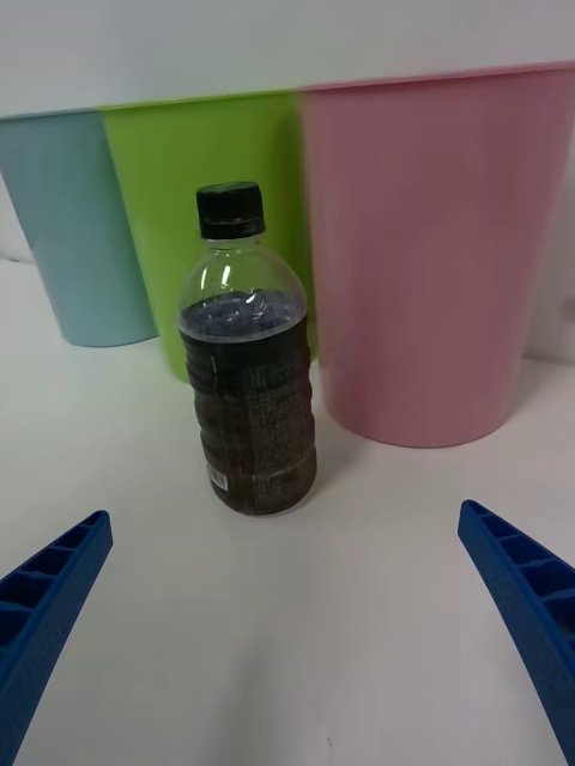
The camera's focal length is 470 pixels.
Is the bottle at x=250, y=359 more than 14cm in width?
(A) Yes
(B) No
(B) No
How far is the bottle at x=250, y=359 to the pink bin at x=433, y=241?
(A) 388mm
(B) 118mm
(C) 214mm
(B) 118mm
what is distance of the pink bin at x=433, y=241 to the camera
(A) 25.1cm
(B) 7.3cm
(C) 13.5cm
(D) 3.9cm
(A) 25.1cm
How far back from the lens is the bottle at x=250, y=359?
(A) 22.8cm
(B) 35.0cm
(A) 22.8cm
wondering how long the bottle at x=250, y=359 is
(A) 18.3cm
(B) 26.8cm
(A) 18.3cm
